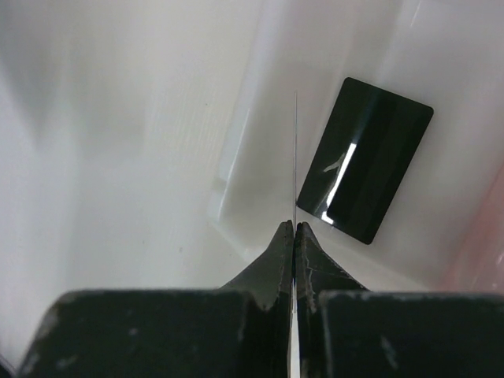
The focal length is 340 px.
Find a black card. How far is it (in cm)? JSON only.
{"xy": [363, 160], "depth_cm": 20.1}
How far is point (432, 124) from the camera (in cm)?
18.4
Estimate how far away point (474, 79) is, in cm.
17.3
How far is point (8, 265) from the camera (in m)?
0.399
